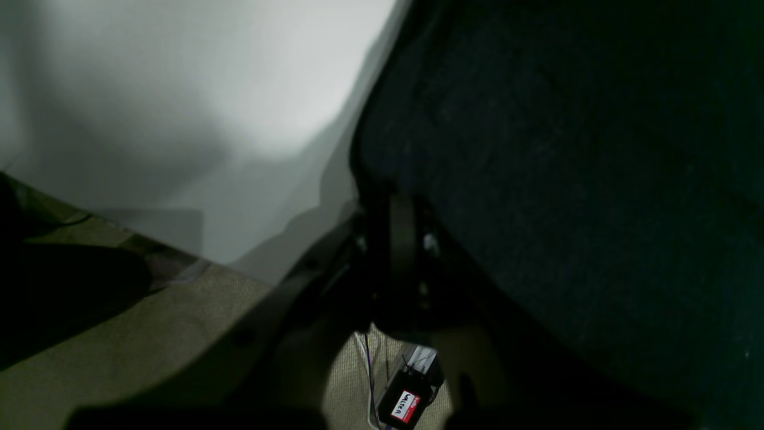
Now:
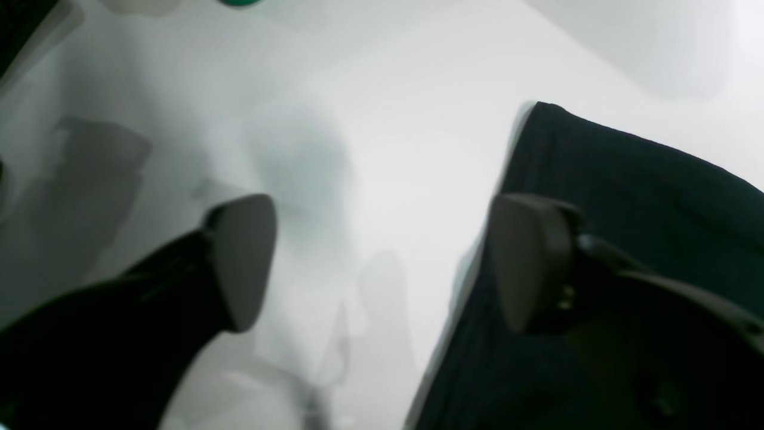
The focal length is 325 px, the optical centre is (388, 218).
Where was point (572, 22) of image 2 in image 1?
out of view
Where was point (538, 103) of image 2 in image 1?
out of view
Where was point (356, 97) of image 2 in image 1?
out of view
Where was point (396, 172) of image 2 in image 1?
out of view
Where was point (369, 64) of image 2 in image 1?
out of view
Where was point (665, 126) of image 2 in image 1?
out of view
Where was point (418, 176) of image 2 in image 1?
out of view
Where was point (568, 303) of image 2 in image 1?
on the gripper
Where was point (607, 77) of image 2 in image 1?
out of view
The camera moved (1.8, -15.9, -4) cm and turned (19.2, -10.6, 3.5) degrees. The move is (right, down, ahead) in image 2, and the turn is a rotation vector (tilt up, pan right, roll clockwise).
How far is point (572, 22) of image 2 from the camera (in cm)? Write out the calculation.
Same point in image 1: out of view, so can't triangulate
Estimated depth ≈ 22.6 cm
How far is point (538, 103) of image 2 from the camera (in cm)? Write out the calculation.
Same point in image 1: out of view, so can't triangulate
Estimated depth ≈ 21.2 cm
